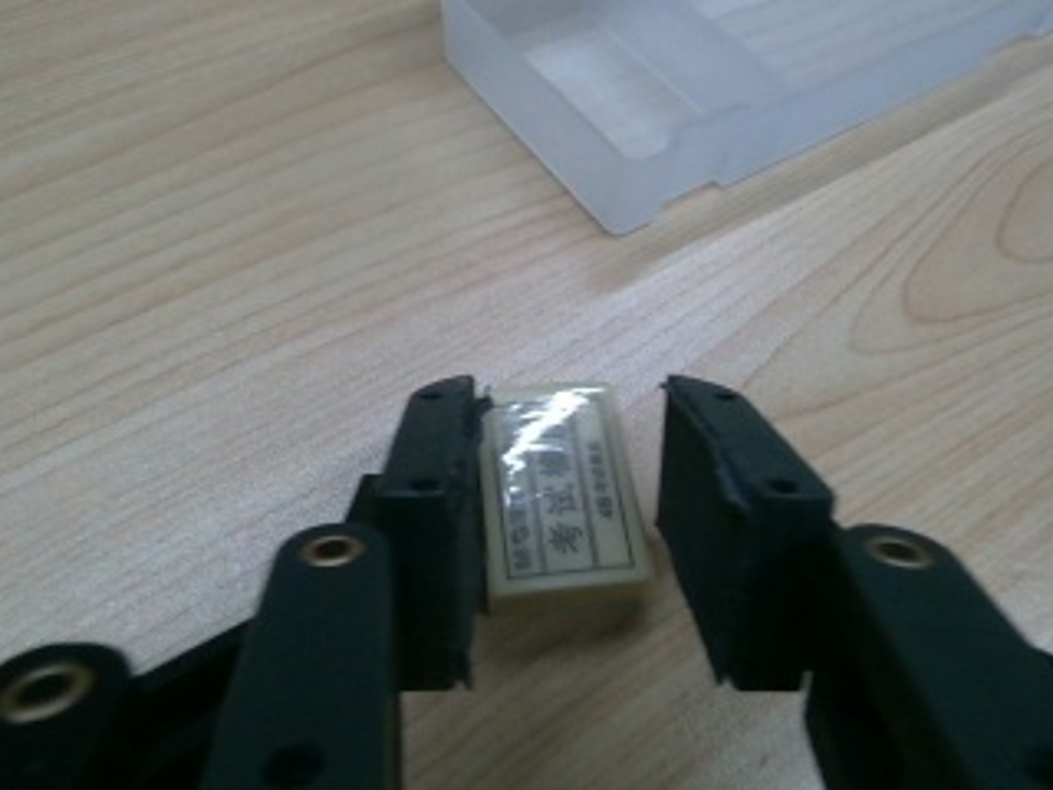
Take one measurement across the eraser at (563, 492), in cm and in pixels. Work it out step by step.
Actual span ≈ 3.3 cm
Edges: (557, 385), (570, 599)
Span in pixels = √((570 - 557)² + (599 - 385)²) = 214 px
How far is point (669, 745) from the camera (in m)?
0.099
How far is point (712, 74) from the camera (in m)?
0.158
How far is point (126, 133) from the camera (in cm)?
15.7
